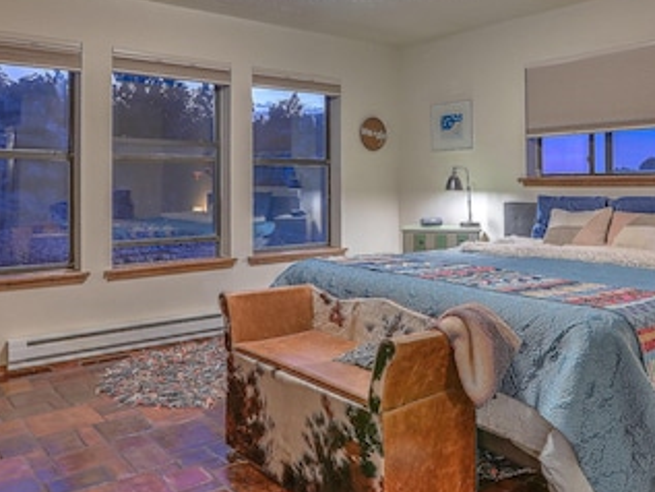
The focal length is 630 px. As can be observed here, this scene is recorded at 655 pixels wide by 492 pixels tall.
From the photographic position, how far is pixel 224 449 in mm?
2906

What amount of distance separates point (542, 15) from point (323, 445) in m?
3.79

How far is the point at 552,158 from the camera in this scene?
4.76 metres

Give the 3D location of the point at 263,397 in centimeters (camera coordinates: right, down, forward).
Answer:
(-25, 60, 261)

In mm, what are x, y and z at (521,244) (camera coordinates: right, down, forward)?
(1258, -15, 3986)

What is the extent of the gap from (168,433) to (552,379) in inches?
73.7

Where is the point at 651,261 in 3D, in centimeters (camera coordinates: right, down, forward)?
(169, 7, 318)

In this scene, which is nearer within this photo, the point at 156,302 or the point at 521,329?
the point at 521,329

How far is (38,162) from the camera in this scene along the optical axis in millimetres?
4288

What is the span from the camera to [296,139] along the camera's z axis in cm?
556

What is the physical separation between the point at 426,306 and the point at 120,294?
2702 millimetres

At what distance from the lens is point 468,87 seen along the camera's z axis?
5269mm

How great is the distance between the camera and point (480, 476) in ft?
8.43

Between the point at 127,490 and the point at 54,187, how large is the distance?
2.49 metres

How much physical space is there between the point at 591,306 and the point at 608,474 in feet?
1.80

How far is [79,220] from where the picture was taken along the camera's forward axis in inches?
172

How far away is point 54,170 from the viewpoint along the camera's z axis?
14.3 ft

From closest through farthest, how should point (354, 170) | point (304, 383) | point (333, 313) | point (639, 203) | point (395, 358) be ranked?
point (395, 358), point (304, 383), point (333, 313), point (639, 203), point (354, 170)

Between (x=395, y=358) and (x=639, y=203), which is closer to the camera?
(x=395, y=358)

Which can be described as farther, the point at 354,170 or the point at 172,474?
the point at 354,170

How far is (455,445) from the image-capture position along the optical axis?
2.24 metres

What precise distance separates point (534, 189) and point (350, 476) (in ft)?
10.8

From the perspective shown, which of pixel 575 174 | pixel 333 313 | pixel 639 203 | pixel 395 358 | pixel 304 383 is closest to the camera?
pixel 395 358
